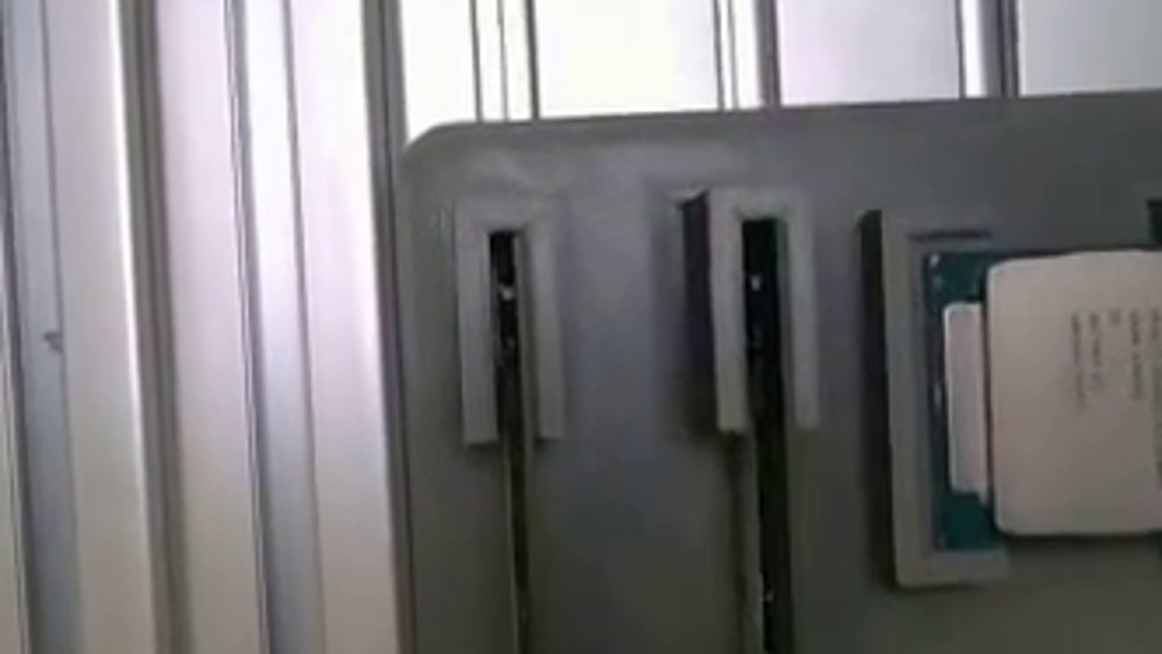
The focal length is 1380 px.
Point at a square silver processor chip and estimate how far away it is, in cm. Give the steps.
Location: (1111, 344)
Opposite edges: (1112, 253), (1112, 533)
Size in pixels = 533 - 253 = 280 px
True size ≈ 4.2 cm
Distance from the camera = focal length × true size / size in pixels = 1380 × 4.2 / 280 = 20.7 cm
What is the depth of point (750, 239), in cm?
20.1
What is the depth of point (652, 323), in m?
0.218
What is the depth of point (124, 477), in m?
0.223
